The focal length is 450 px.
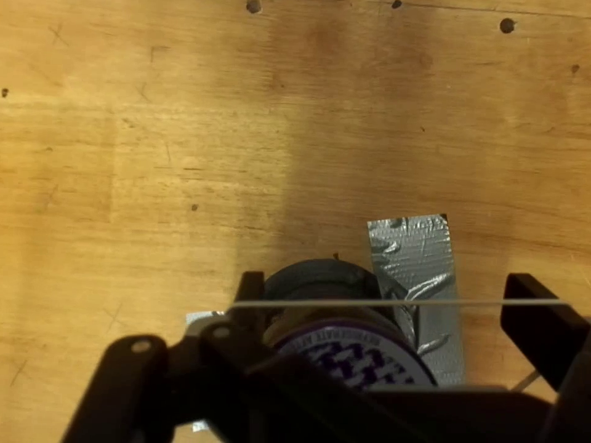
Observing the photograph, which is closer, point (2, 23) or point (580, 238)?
point (580, 238)

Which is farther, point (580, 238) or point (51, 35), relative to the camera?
point (51, 35)

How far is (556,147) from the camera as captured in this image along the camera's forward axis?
27.5 centimetres

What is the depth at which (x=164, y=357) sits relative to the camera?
0.106 meters

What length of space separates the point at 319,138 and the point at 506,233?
128mm

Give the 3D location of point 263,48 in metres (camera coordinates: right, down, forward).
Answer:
(-0.020, -0.109, 0.287)

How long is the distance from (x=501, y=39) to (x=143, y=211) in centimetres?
24.8

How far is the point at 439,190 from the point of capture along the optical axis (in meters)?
0.277

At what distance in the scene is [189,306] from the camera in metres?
0.279

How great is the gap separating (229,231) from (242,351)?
17.8cm

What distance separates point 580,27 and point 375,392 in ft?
0.953

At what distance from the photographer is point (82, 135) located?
0.289m

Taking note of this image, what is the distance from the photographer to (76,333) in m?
0.281

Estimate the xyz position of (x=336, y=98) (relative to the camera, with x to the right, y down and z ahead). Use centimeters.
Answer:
(2.6, -7.7, 28.3)

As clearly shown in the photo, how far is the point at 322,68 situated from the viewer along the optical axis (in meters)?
0.285

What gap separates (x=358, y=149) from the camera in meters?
0.280

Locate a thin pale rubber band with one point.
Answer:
(458,301)
